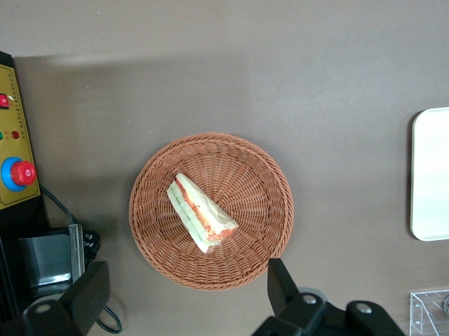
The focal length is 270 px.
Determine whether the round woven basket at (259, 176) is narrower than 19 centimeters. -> no
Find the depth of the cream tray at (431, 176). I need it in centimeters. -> 53.4 centimeters
